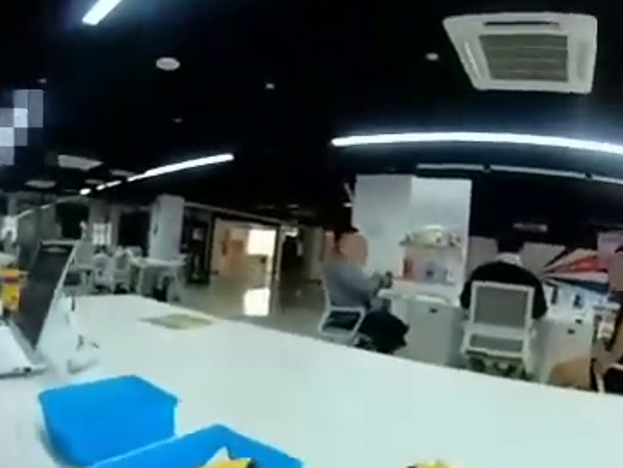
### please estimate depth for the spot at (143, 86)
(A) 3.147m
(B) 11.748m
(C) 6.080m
(A)

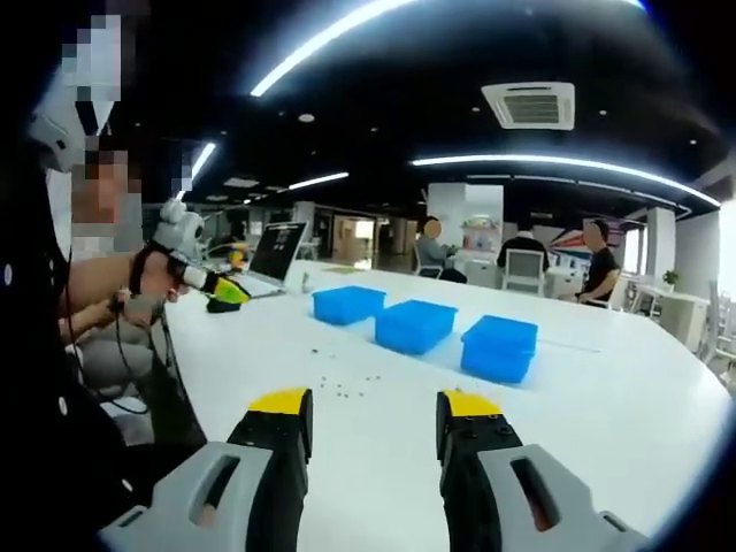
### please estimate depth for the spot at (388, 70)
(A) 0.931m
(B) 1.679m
(B)

